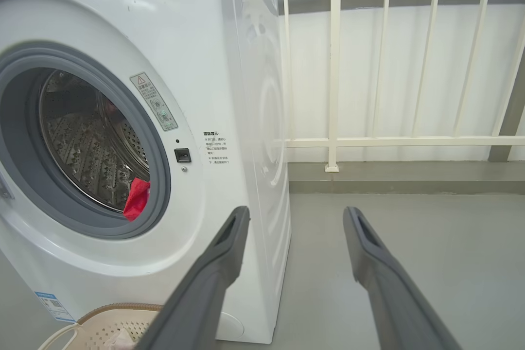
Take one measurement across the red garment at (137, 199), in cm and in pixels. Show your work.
Real span: about 7.6 cm
Edges: (131, 220), (143, 180)
Span in the image = sqrt((143 - 131)^2 + (220 - 180)^2) = 42 px
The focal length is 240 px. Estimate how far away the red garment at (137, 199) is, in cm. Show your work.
Distance = focal length * real span / span in the image = 240 * 7.6 / 42 = 43.4 cm
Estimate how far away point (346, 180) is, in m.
1.085
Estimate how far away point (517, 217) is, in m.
0.842
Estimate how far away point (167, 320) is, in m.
0.056
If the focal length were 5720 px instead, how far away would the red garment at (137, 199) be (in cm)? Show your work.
Distance = focal length * real span / span in the image = 5720 * 7.6 / 42 = 1035.0 cm
